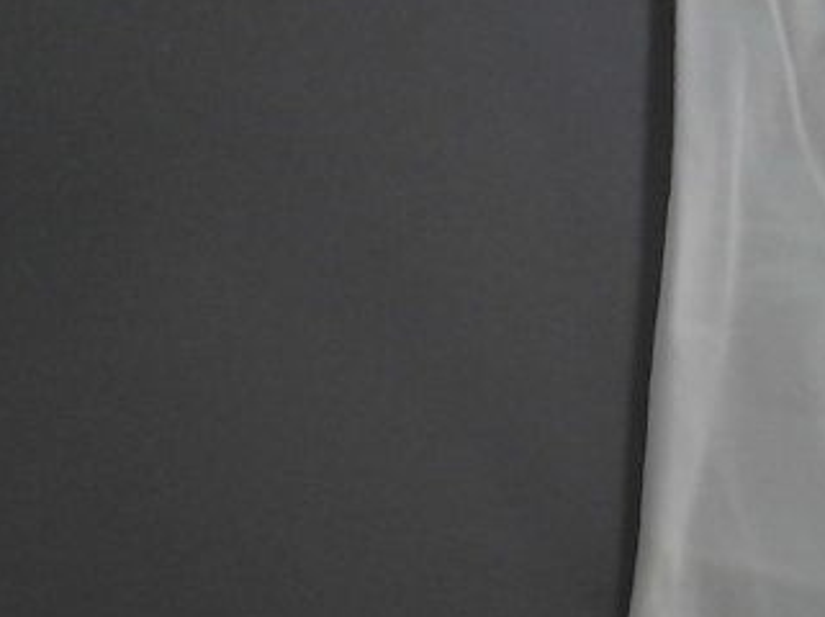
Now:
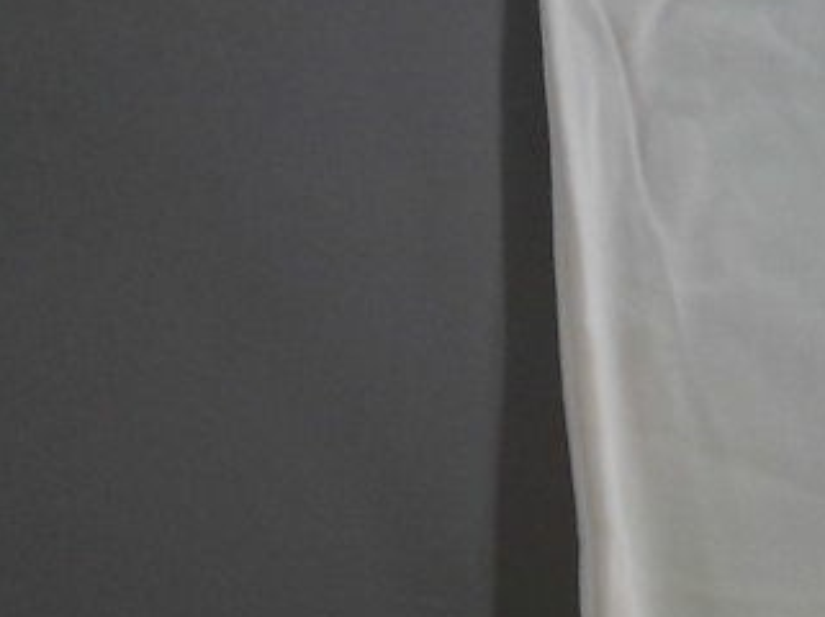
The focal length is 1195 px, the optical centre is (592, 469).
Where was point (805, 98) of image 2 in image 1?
out of view
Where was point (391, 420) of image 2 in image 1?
[531, 400]
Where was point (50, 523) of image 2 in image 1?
[163, 510]
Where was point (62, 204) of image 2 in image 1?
[179, 165]
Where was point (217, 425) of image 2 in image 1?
[343, 405]
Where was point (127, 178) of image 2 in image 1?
[247, 137]
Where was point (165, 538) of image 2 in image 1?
[287, 528]
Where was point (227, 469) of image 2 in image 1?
[354, 453]
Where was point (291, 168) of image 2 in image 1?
[422, 125]
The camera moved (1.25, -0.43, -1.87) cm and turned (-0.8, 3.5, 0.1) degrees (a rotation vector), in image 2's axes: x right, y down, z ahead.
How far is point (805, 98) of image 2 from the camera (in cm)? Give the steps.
In image 1: out of view, so can't triangulate
Depth by eye ~ 19.8 cm
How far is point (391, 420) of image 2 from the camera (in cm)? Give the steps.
In image 1: (531, 400)
Lens distortion: small
With the camera's turn undone = (531, 400) rotated by (0.8, -3.5, -0.1) degrees = (457, 383)
Parallax in x = 457 - 391 = 66 px
Pixels from centre = 457 - 592 = -135 px
Depth = (focal length * move right - pixels from centre * move ahead) / parallax = (1195 * 1.25 - (-135) * (-1.87)) / 66 = (1493.75 - 252.45) / 66 = 1241.3 / 66 = 18.8 cm
